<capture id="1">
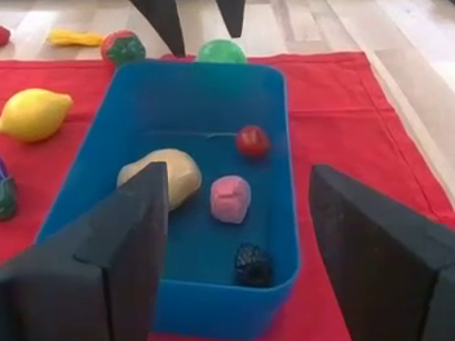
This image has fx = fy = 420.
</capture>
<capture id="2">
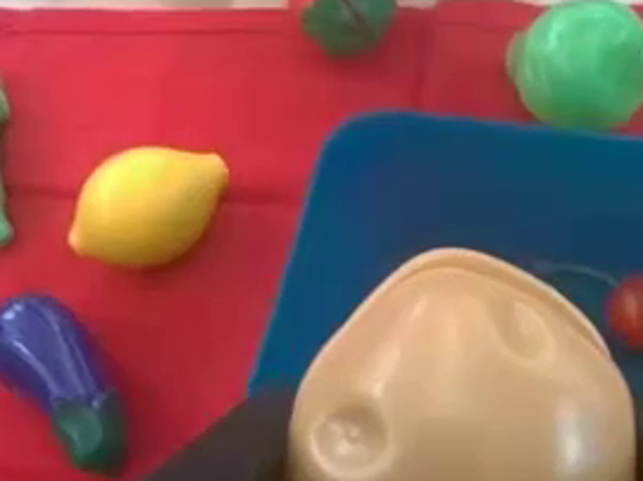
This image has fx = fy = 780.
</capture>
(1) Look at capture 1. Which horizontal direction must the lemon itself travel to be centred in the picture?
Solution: right
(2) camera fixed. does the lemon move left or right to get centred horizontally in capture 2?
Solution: right
